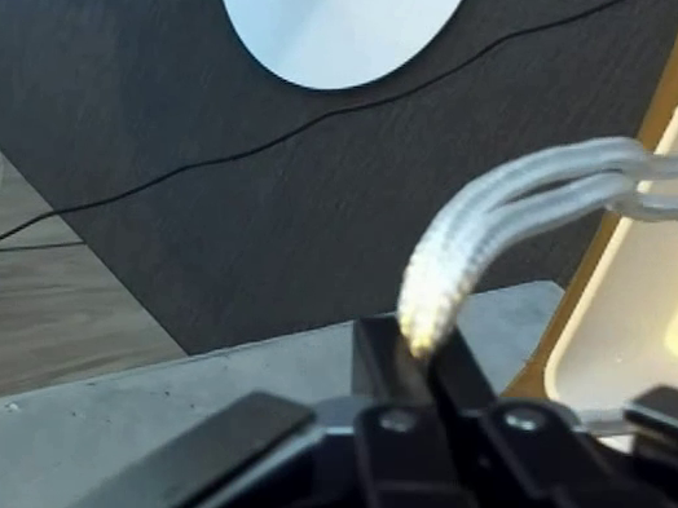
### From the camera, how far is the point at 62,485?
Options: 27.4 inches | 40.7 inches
27.4 inches

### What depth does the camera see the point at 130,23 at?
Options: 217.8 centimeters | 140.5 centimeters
217.8 centimeters

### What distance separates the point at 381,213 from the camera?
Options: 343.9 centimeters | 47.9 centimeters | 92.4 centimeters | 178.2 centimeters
178.2 centimeters

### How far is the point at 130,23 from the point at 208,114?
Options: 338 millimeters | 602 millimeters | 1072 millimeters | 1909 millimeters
338 millimeters

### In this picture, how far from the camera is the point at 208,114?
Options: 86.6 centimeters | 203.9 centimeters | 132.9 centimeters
203.9 centimeters

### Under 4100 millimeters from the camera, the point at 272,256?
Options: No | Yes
Yes

